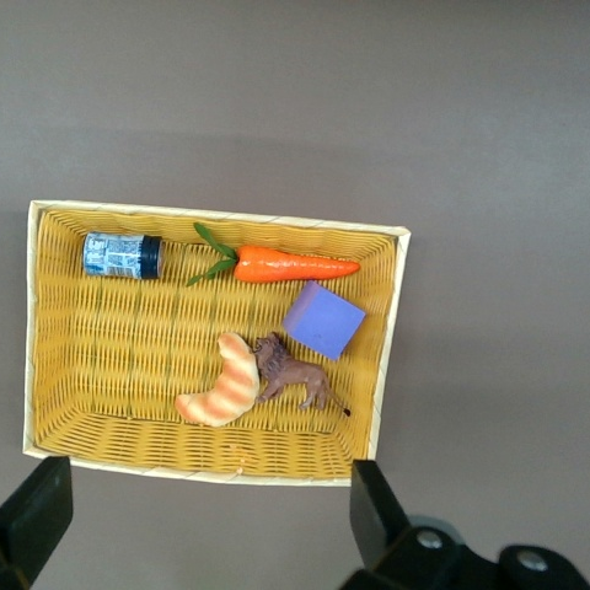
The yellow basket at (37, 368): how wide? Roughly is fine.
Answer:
38 cm
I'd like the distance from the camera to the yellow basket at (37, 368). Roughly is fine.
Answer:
51 cm
